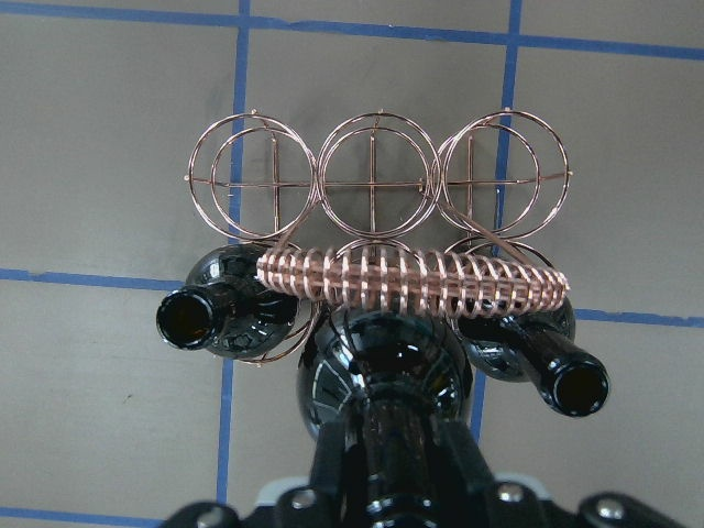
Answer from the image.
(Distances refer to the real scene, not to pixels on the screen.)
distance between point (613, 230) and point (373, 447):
40.4 centimeters
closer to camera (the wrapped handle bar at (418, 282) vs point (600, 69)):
the wrapped handle bar at (418, 282)
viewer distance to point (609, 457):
48.8 centimeters
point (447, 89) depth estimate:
45.0 centimeters
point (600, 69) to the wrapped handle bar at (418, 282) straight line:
39.4 centimeters
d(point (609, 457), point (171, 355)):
43.1 centimeters
